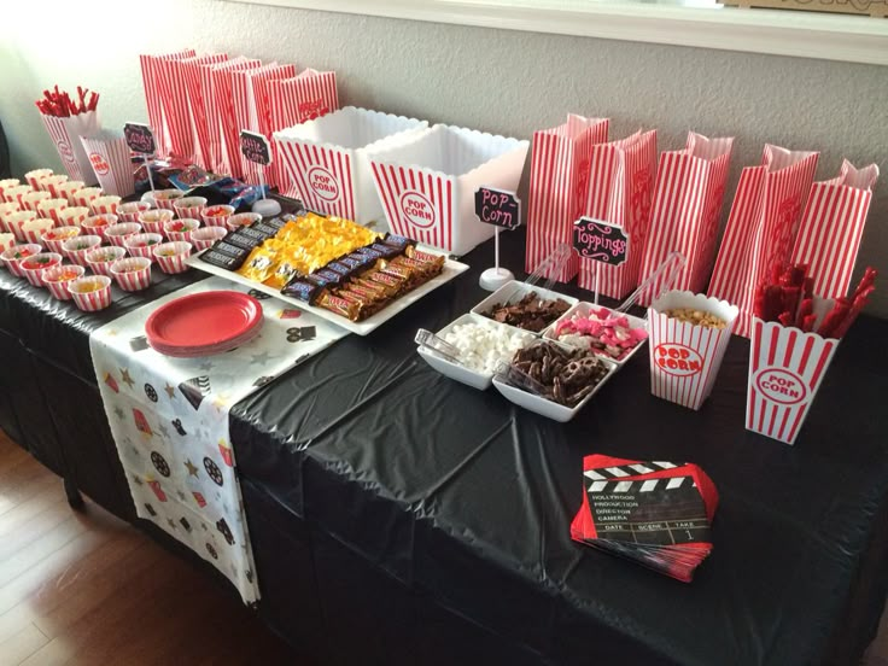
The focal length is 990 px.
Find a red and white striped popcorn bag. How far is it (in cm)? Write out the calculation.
Location: (761, 226)
Opposite edges: (737, 332), (790, 151)
Apparent size = sqrt((790 - 737)^2 + (332 - 151)^2) = 189 px
Actual size ≈ 22.6 cm
Depth = focal length * actual size / apparent size = 990 * 22.6 / 189 = 118.4 cm
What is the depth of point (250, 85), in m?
1.603
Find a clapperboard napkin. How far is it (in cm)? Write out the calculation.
Location: (647, 513)
Opposite edges: (584, 491), (711, 536)
Apparent size = sqrt((711 - 584)^2 + (536 - 491)^2) = 135 px
Actual size ≈ 12.9 cm
Depth = focal length * actual size / apparent size = 990 * 12.9 / 135 = 94.6 cm
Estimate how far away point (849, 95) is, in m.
1.200
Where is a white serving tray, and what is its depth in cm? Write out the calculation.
Location: (334, 317)
Opposite edges: (187, 262), (467, 269)
Apparent size = sqrt((467 - 187)^2 + (269 - 262)^2) = 280 px
Actual size ≈ 35.7 cm
Depth = focal length * actual size / apparent size = 990 * 35.7 / 280 = 126.2 cm
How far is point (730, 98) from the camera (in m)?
1.278
